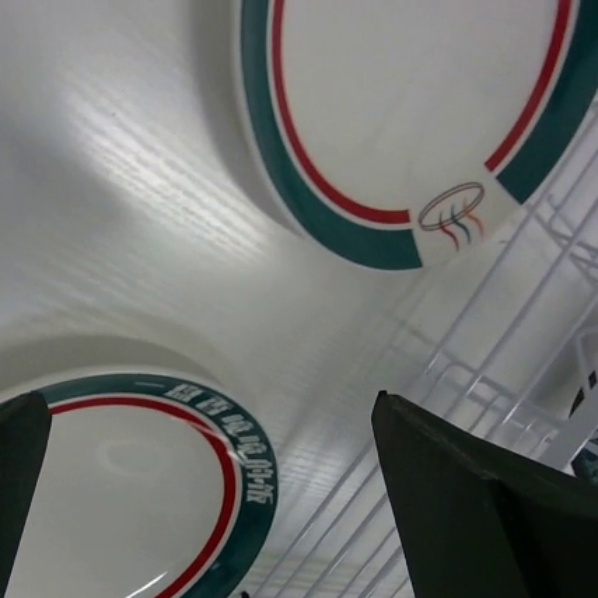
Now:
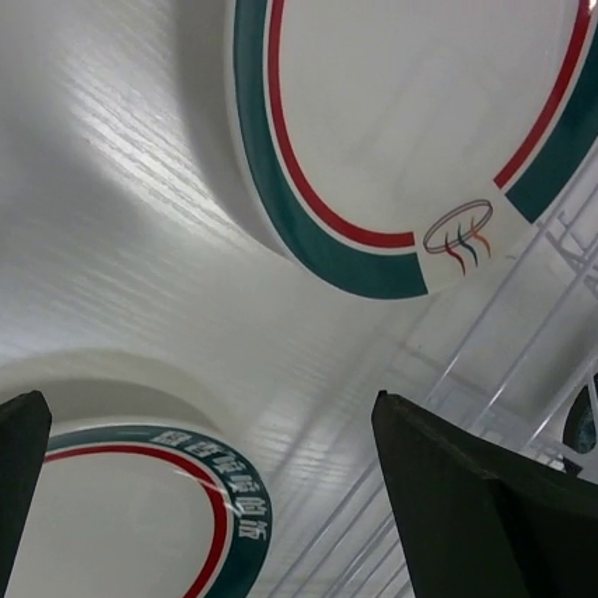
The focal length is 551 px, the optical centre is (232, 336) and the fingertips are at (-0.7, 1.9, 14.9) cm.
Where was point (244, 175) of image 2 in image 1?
[251, 150]
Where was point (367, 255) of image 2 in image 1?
[367, 229]
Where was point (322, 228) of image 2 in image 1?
[325, 204]
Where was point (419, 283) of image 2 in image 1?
[415, 257]
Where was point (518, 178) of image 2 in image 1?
[508, 162]
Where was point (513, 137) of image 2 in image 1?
[502, 124]
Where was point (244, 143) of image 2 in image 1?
[251, 122]
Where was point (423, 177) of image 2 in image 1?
[418, 159]
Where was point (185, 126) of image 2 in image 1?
[198, 112]
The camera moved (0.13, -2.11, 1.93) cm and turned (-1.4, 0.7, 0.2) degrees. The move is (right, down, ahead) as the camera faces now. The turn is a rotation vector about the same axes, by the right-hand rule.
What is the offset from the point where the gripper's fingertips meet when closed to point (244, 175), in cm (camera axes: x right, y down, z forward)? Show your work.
Same point in image 1: (251, 150)
Lens distortion: small
Corrected for the turn = (251, 150) rotated by (1.4, -0.7, -0.2) degrees = (244, 135)
Disparity in y = 135 - 175 = -40 px
Pixels from centre = 135 - 336 = -201 px
Depth = (focal length × move down - pixels from centre × move ahead) / disparity = (551 × (-2.11) - (-201) × 1.93) / (-40) = (-1162.61 - (-387.93)) / (-40) = -774.68 / (-40) = 19.4 cm
Right of the camera = (x - centre x) × depth / focal length = (244 - 232) × 19.4 / 551 = 0.4 cm
Down from the camera = (y - centre y) × depth / focal length = (175 - 336) × 19.4 / 551 = -5.7 cm
Offset = (right, down, depth) - fingertips = (0.4, -5.7, 19.4) - (-0.7, 1.9, 14.9) = (1.1, -7.6, 4.5) cm
Is that point where the fingertips would close? no
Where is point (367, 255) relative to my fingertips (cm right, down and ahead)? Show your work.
Same point in image 1: (367, 229)
Lens distortion: small
Corrected for the turn = (367, 229) rotated by (1.4, -0.7, -0.2) degrees = (360, 215)
Disparity in y = 215 - 255 = -40 px
Pixels from centre = 215 - 336 = -121 px
Depth = (focal length × move down - pixels from centre × move ahead) / disparity = (551 × (-2.11) - (-121) × 1.93) / (-40) = (-1162.61 - (-233.53)) / (-40) = -929.08 / (-40) = 23.2 cm
Right of the camera = (x - centre x) × depth / focal length = (367 - 232) × 23.2 / 551 = 5.7 cm
Down from the camera = (y - centre y) × depth / focal length = (255 - 336) × 23.2 / 551 = -3.4 cm
Offset = (right, down, depth) - fingertips = (5.7, -3.4, 23.2) - (-0.7, 1.9, 14.9) = (6.4, -5.3, 8.3) cm
Is that point where the fingertips would close? no
